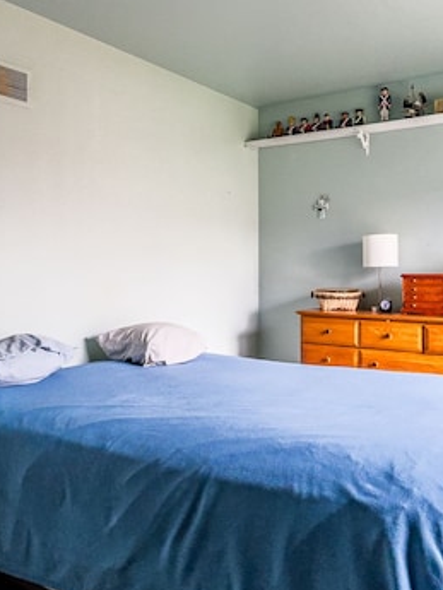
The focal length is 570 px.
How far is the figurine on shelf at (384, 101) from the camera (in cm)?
423.0
